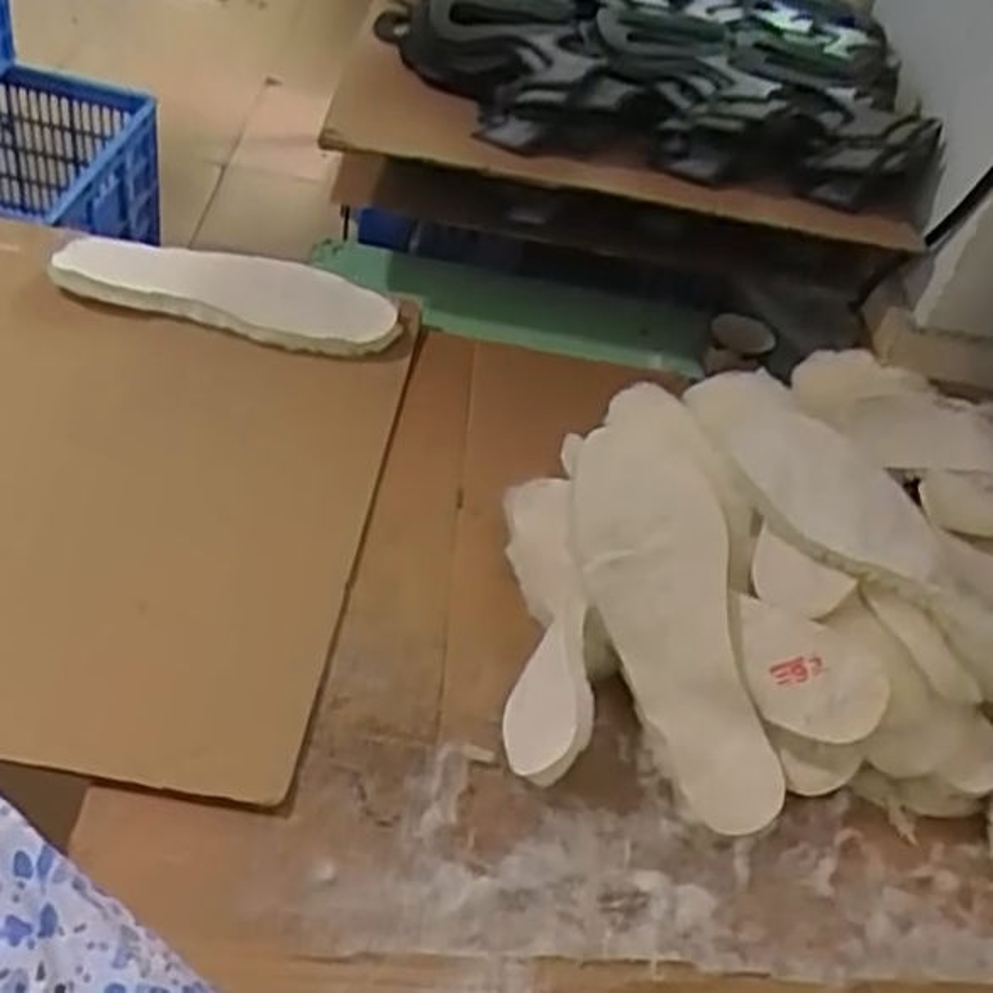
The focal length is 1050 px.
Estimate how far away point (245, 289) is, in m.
0.861
